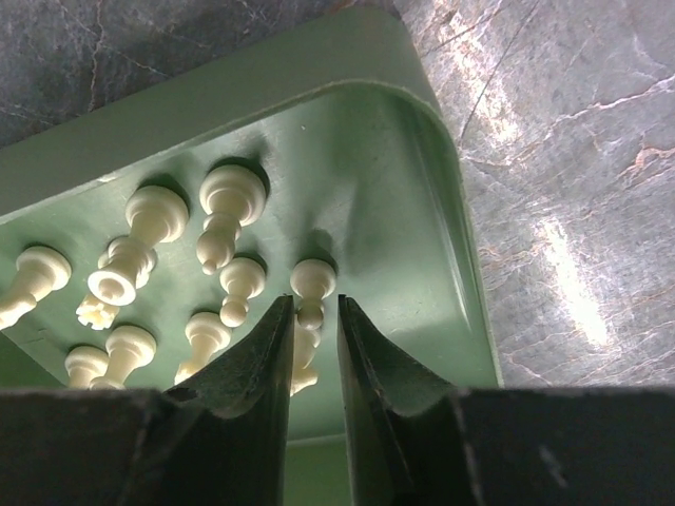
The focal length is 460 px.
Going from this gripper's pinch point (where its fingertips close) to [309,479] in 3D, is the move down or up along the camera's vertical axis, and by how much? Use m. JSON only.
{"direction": "down", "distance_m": 0.090}

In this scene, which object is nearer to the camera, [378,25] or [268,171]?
[378,25]

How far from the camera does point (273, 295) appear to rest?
0.166 m

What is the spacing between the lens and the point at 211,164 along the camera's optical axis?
0.133 metres

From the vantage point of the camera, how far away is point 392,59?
0.070 meters

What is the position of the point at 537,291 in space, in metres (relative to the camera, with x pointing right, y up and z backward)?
(0.070, -0.014, -0.162)

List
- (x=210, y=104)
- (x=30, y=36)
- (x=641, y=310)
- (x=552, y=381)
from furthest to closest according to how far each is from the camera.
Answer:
(x=552, y=381) → (x=641, y=310) → (x=30, y=36) → (x=210, y=104)

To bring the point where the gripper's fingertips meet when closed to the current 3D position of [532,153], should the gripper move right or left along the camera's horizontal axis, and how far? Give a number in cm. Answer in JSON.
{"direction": "right", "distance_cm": 6.2}

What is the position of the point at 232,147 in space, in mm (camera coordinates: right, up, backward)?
(-30, 30, -129)

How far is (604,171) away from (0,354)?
9.20 inches

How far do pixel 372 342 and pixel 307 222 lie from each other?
5.4 cm

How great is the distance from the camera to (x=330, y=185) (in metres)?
0.136

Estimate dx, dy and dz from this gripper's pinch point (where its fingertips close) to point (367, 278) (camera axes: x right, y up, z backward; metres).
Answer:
(0.018, 0.009, -0.010)

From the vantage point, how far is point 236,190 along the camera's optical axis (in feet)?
0.420

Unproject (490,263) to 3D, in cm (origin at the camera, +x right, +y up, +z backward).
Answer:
(5.1, -0.3, -15.4)

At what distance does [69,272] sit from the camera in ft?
0.524

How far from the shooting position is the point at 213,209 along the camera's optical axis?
0.129 metres

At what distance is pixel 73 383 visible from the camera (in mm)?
185

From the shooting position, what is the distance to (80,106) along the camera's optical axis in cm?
12.5

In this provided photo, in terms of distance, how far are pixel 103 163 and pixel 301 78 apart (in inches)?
1.38

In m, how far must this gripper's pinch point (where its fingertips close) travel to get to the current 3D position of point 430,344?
0.056

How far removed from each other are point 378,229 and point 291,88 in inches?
3.35

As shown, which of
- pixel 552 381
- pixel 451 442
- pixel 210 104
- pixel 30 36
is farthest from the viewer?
pixel 552 381

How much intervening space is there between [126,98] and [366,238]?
0.080 m

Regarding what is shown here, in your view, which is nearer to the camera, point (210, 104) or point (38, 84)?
point (210, 104)

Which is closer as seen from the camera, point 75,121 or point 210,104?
point 210,104

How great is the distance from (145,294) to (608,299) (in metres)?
0.168
